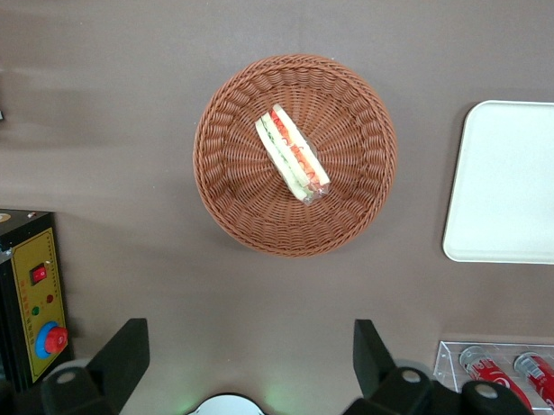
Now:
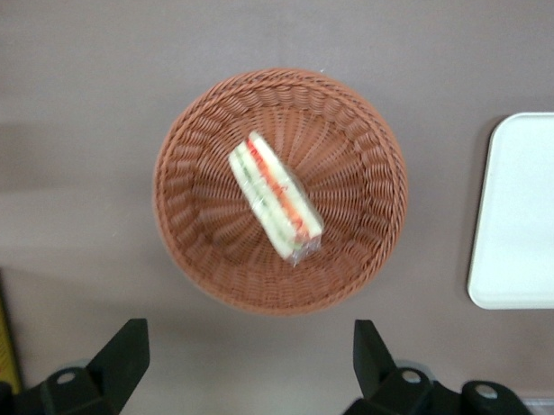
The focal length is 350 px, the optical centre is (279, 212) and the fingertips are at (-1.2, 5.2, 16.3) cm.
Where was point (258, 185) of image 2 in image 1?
[279, 146]
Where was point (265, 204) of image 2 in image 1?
[285, 160]
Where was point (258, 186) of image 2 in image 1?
[279, 146]
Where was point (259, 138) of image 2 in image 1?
[281, 109]
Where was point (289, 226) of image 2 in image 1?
[304, 176]
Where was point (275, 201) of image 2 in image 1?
[293, 157]
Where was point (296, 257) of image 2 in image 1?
[309, 200]
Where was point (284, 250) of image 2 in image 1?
[299, 195]
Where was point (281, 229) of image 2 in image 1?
[298, 178]
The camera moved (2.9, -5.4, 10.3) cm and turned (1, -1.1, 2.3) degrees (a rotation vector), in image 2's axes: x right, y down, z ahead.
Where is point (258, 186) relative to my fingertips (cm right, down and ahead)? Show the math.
Same point in image 1: (279, 146)
Lens distortion: small
With the camera's turn undone = (279, 146) rotated by (-1, 1.1, -2.3) degrees = (283, 152)
Shift in y = 152 - 186 = -34 px
Pixels from centre = 152 - 212 = -60 px
Depth = (focal length * move down - pixels from centre * move ahead) / shift = (350 * (-5.4) - (-60) * 10.3) / (-34) = (-1890 - (-618)) / (-34) = -1272 / (-34) = 37.4 cm
Right of the camera = (x - centre x) * depth / focal length = (258 - 279) * 37.4 / 350 = -2.2 cm
Down from the camera = (y - centre y) * depth / focal length = (186 - 212) * 37.4 / 350 = -2.8 cm
From the fingertips = (right, down, depth) - fingertips = (-2.2, -2.8, 37.4) - (-1.2, 5.2, 16.3) = (-1.0, -8.0, 21.1) cm
Between the fingers? no
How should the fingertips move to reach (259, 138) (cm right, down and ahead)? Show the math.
Same point in image 1: (281, 109)
Lens distortion: small
With the camera's turn undone = (281, 109) rotated by (-1, 1.1, -2.3) degrees = (284, 115)
Shift in x = 284 - 259 = 25 px
Pixels from centre = 284 - 279 = 5 px
Depth = (focal length * move right - pixels from centre * move ahead) / shift = (350 * 2.9 - 5 * 10.3) / 25 = (1015 - 51.5) / 25 = 963.5 / 25 = 38.5 cm
Right of the camera = (x - centre x) * depth / focal length = (259 - 279) * 38.5 / 350 = -2.2 cm
Down from the camera = (y - centre y) * depth / focal length = (138 - 212) * 38.5 / 350 = -8.1 cm
From the fingertips = (right, down, depth) - fingertips = (-2.2, -8.1, 38.5) - (-1.2, 5.2, 16.3) = (-1.0, -13.3, 22.2) cm
Between the fingers? no
